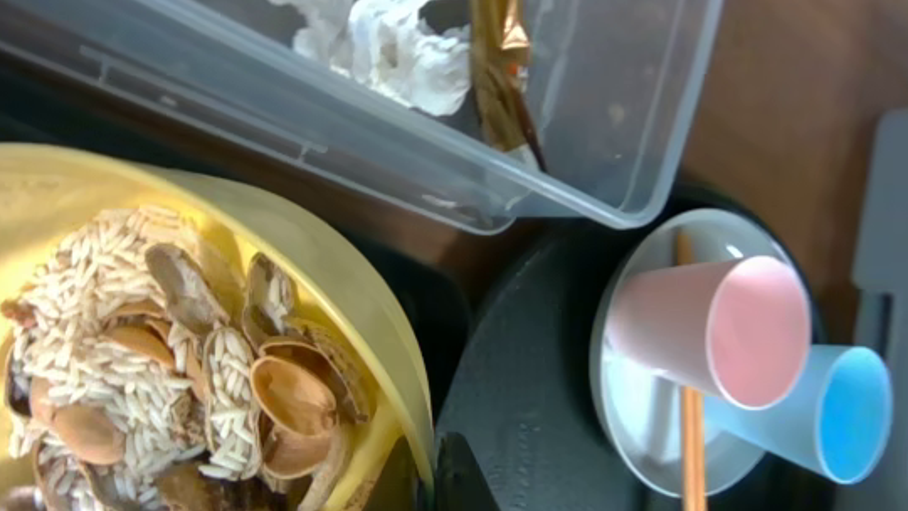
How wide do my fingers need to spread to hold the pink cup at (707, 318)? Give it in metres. Approx. 0.066 m
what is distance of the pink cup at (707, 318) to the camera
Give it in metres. Approx. 0.257 m
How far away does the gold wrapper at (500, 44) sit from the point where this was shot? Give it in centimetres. Approx. 27.0 cm
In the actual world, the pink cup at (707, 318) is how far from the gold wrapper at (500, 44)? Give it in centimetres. Approx. 16.6 cm
